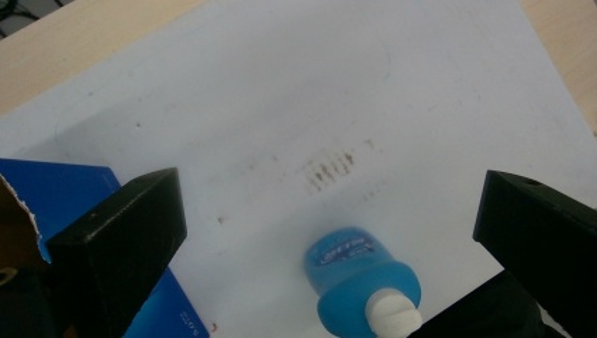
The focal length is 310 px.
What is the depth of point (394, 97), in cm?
39.8
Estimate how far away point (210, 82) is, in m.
0.38
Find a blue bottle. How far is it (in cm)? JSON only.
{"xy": [365, 285], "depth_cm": 22.4}
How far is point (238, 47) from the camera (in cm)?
38.4
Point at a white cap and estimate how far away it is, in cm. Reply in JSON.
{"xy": [394, 318], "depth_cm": 19.8}
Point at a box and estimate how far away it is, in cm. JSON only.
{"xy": [55, 190], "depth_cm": 25.5}
